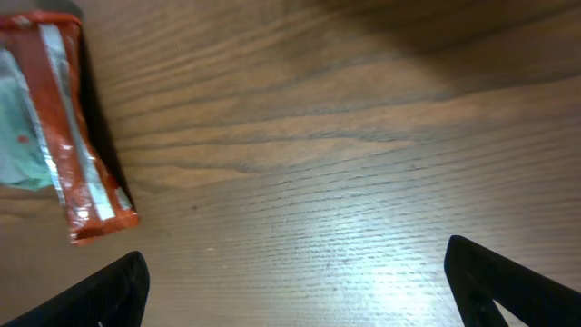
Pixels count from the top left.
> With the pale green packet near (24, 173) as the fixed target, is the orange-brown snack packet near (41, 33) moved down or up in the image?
down
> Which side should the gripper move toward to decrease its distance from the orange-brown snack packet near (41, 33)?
left
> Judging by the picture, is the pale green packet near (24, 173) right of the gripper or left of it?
left
